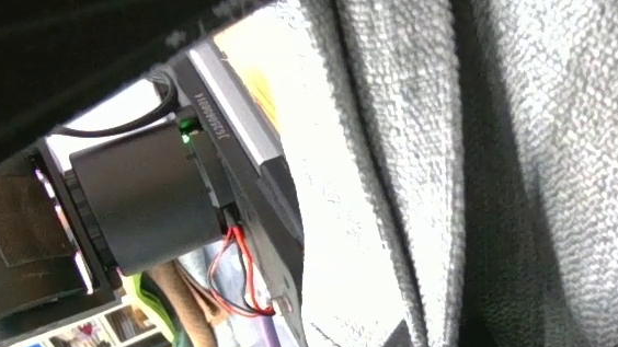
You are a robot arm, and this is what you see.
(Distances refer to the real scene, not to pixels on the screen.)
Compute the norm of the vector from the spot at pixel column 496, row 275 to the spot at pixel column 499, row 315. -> Approx. 0.009 meters.
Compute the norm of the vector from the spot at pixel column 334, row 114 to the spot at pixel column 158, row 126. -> Approx. 0.246 meters.
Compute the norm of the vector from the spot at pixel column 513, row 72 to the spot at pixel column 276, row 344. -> Approx. 0.339 meters.
